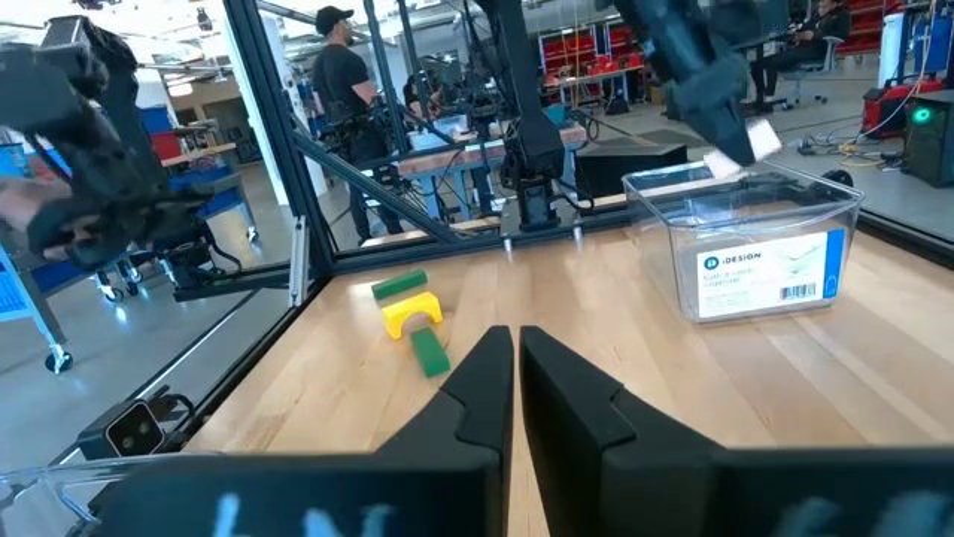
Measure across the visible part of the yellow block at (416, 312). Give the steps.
True size ≈ 6.4 cm
Opposite edges: (384, 325), (439, 304)
Size in the image = √((439 - 384)² + (325 - 304)²) = 59 px
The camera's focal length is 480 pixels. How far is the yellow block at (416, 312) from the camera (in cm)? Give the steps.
Distance from the camera = focal length × true size / size in the image = 480 × 6.4 / 59 = 52.1 cm
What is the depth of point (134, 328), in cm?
310.9
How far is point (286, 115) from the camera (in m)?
0.71
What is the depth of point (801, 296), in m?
0.41
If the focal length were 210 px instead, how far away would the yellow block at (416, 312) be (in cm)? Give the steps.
Distance from the camera = focal length × true size / size in the image = 210 × 6.4 / 59 = 22.8 cm
